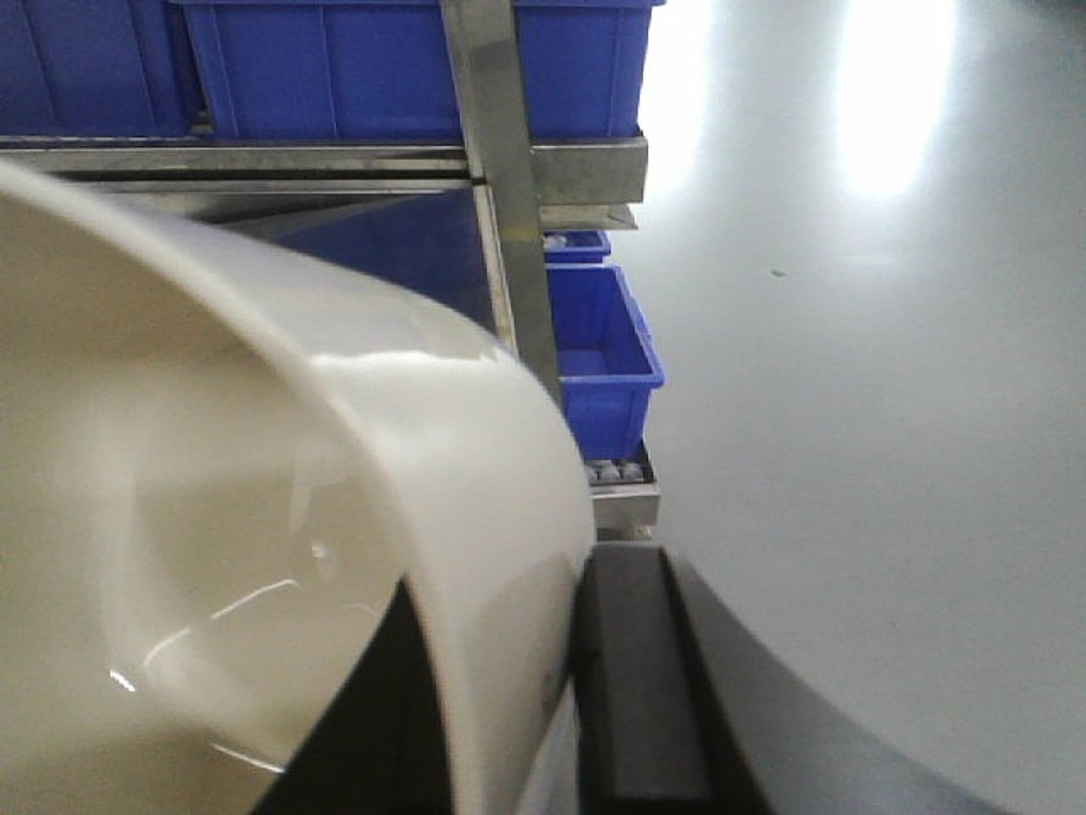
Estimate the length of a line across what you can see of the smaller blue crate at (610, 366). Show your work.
Actual size ≈ 34.4 cm
Edges: (598, 266), (622, 456)
Size in pixels = √((622 - 598)² + (456 - 266)²) = 192 px
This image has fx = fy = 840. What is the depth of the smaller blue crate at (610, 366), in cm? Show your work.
Distance from the camera = focal length × actual size / size in pixels = 840 × 34.4 / 192 = 150.5 cm
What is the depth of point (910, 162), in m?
2.700
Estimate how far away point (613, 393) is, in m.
1.298
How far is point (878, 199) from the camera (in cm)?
248.6
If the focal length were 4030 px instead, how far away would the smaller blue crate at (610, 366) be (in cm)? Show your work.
Distance from the camera = focal length × actual size / size in pixels = 4030 × 34.4 / 192 = 722.0 cm
